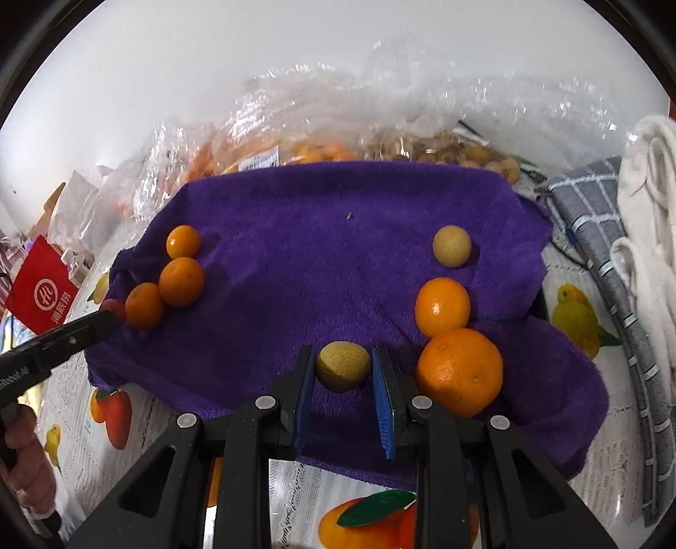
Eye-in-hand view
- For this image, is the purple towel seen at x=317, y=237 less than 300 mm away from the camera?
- yes
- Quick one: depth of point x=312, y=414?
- 126 mm
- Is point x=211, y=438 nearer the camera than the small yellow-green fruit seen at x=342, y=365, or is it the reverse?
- point x=211, y=438
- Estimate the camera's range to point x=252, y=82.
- 228 mm
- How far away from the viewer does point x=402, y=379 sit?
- 94 mm
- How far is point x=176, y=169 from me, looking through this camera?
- 261 mm
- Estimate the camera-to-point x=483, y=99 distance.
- 143 mm
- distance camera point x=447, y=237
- 153 mm
